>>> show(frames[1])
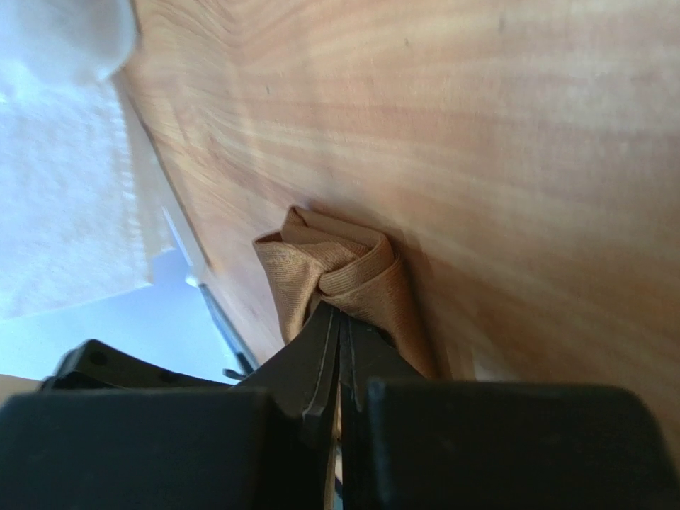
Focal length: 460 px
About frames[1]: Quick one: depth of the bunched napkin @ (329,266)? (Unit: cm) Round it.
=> 13
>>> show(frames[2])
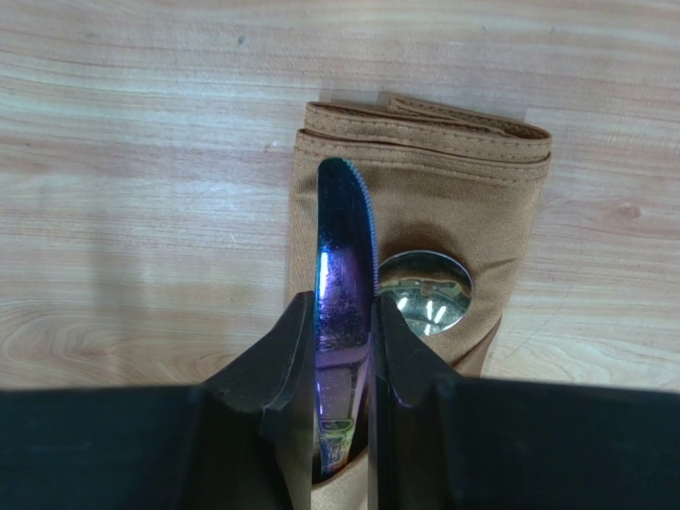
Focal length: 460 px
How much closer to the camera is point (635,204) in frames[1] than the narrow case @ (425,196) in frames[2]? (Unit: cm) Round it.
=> 11
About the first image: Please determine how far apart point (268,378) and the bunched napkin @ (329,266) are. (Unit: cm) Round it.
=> 5
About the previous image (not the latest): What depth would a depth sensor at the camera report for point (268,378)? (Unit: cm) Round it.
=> 8
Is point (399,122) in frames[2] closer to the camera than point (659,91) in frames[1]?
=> No.
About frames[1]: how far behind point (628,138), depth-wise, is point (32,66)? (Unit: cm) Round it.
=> 26
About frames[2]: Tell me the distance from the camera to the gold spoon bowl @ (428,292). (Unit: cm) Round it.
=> 19
